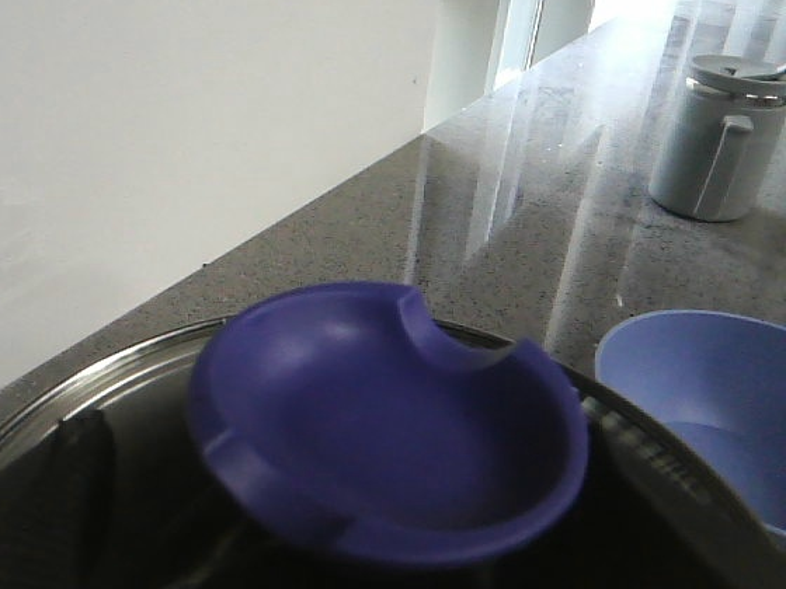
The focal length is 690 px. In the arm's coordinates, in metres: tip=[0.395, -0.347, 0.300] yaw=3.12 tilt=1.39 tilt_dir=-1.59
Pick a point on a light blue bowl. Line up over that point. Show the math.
Light blue bowl: at (703, 370)
Spot straight below the gripper: (335, 465)
Offset right in the picture ≈ 0.198 m
Offset up in the picture ≈ 0.202 m
Picture right, in the arm's axes = (cos(yaw), sin(yaw)) = (cos(3.12), sin(3.12)) = (-1.000, 0.022)
Picture up, in the arm's axes = (-sin(yaw), cos(yaw)) = (-0.022, -1.000)
Move = offset right × picture right + offset up × picture up = 0.198 × (-1.000, 0.022) + 0.202 × (-0.022, -1.000) = (-0.202, -0.198) m
Goal = tip + move = (0.395, -0.347) + (-0.202, -0.198) = (0.193, -0.545) m
Distance to move = √((-0.202)² + (-0.198)²) = 0.283 m
Lined up before moving (within 0.02 m)? 0.283 ≥ 0.02, so no
